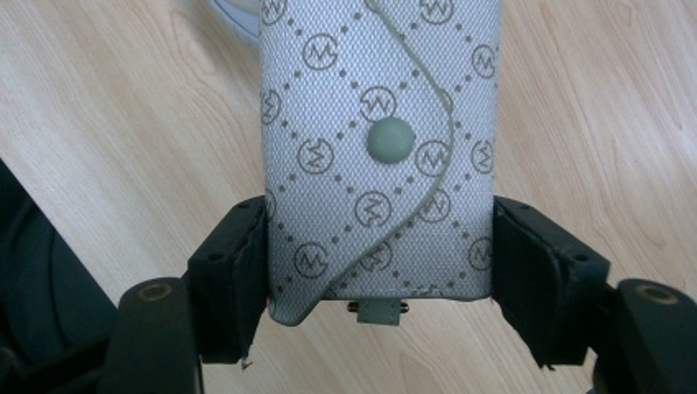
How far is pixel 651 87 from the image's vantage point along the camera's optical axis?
0.906 ft

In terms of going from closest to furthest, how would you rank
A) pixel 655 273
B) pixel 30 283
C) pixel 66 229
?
pixel 66 229
pixel 30 283
pixel 655 273

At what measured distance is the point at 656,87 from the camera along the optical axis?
0.277 metres

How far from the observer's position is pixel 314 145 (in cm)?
8.1

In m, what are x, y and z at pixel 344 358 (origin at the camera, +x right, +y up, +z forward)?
(-0.002, -0.113, 0.248)

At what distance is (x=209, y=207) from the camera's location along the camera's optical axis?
0.229 m

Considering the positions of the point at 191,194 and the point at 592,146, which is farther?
the point at 592,146

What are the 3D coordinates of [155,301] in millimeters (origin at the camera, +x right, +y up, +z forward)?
(-34, -19, 63)

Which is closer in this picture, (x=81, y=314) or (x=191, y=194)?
(x=191, y=194)

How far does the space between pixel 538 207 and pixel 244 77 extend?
229mm

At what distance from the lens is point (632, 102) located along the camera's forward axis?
0.274 metres

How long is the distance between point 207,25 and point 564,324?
24.2 cm

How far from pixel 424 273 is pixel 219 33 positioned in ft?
0.691

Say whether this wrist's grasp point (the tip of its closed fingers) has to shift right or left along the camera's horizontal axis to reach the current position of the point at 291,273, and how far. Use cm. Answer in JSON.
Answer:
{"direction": "left", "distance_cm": 2.2}

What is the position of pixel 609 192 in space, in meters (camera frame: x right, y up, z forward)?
(0.203, 0.003, 0.275)

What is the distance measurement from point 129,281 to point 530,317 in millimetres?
232

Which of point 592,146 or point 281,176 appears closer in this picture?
point 281,176

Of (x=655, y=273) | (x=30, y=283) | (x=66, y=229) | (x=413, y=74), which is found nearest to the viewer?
(x=413, y=74)

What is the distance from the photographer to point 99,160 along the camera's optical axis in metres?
0.218

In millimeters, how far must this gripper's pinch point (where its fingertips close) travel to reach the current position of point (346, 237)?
31

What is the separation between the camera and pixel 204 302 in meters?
0.068

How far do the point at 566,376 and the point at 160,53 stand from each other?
0.374m

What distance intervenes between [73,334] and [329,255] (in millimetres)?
287

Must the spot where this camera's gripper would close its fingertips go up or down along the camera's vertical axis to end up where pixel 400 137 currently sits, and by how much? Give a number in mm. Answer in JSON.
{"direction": "up", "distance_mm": 20}

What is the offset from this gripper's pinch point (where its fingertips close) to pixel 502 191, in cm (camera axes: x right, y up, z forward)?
(10.4, 1.0, 14.8)

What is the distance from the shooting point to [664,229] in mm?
285

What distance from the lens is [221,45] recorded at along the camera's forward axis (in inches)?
8.88
